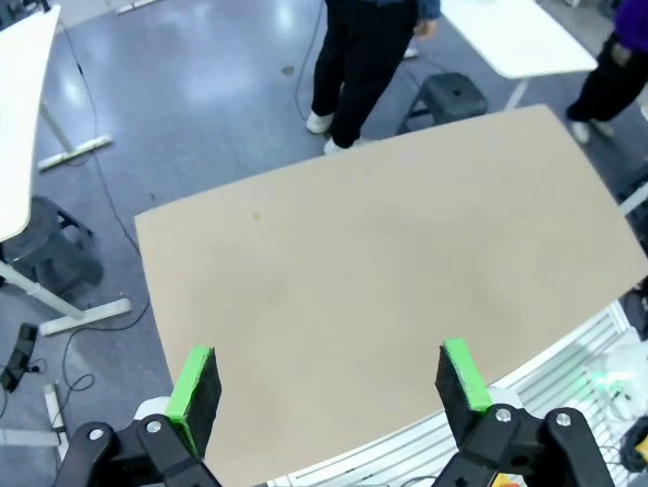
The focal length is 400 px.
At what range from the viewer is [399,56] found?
1319mm

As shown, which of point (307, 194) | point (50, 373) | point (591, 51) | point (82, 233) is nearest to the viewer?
point (307, 194)

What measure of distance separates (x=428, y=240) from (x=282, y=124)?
1468 mm

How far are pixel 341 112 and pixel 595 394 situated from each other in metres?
1.430

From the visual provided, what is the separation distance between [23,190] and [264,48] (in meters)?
1.937

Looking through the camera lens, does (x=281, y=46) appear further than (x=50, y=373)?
Yes

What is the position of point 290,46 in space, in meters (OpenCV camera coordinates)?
(-0.224, -1.281, 2.370)

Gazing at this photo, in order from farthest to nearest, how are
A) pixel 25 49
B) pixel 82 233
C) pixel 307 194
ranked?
pixel 82 233
pixel 25 49
pixel 307 194

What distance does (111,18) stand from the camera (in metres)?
2.521

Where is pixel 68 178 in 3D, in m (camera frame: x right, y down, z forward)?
(-1.412, -0.361, 1.864)

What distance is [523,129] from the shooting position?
1.000 metres

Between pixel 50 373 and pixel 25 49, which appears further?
pixel 50 373

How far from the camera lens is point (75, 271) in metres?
1.496

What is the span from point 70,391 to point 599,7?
5.497 m

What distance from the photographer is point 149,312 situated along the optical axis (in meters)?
1.598

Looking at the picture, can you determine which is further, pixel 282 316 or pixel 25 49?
pixel 25 49

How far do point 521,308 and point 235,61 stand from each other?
2.214 metres

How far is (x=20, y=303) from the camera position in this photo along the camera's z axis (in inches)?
61.12

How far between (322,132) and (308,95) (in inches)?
12.42

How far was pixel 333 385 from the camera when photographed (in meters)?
0.691

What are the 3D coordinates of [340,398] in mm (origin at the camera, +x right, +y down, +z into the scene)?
(29, 280, 681)

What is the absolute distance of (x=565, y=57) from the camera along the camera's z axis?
1.208 meters

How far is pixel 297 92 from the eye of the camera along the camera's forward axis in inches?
86.04
